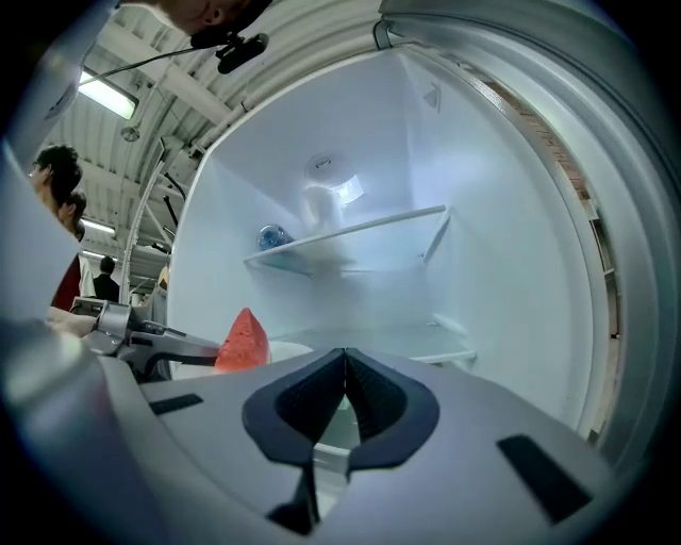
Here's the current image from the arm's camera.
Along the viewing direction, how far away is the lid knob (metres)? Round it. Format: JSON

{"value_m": null}

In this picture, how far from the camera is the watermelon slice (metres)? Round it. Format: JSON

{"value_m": 0.13}

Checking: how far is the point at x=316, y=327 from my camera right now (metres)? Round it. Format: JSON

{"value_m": 0.54}

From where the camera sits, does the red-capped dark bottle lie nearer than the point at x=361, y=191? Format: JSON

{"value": null}

